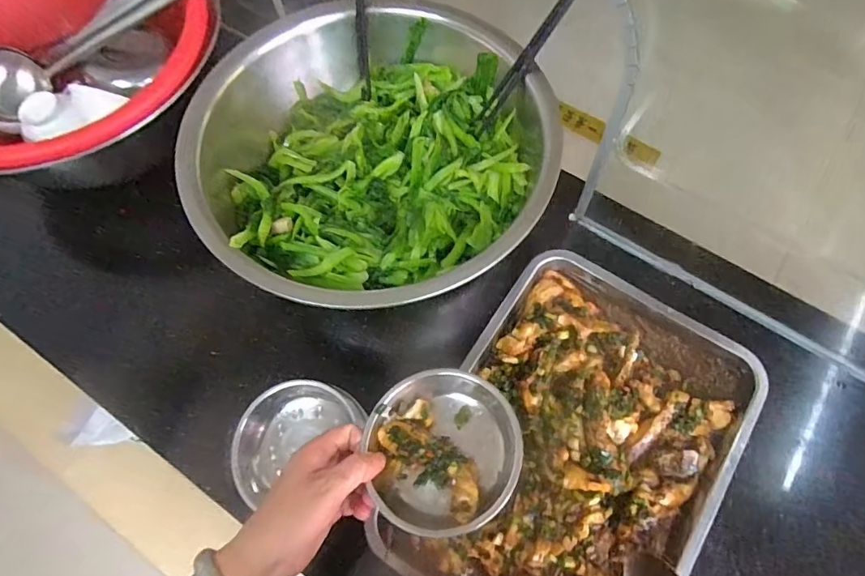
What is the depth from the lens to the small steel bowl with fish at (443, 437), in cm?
42.4
